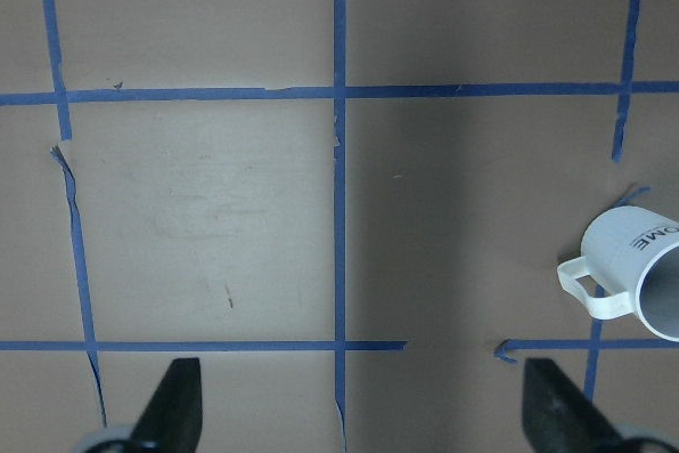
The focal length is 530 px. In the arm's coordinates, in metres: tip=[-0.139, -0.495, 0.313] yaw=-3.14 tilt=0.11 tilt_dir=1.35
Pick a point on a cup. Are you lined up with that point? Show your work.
Cup: pixel (629, 253)
Going straight down, the gripper lands at: (339, 171)
Gap right in the picture ~ 0.223 m
Gap up in the picture ~ -0.050 m
Picture right, in the arm's axes = (cos(yaw), sin(yaw)) = (cos(-3.14), sin(-3.14)) = (-1.000, -0.002)
Picture up, in the arm's axes = (-sin(yaw), cos(yaw)) = (0.002, -1.000)
Move = gap right * picture right + gap up * picture up = 0.223 * (-1.000, -0.002) + (-0.050) * (0.002, -1.000) = (-0.223, 0.050) m
Target = tip + move = (-0.139, -0.495) + (-0.223, 0.050) = (-0.362, -0.445) m
Length of the move = sqrt((-0.223)**2 + 0.050**2) = 0.229 m
Lined up (within 0.02 m)? 0.229 >= 0.02, so no
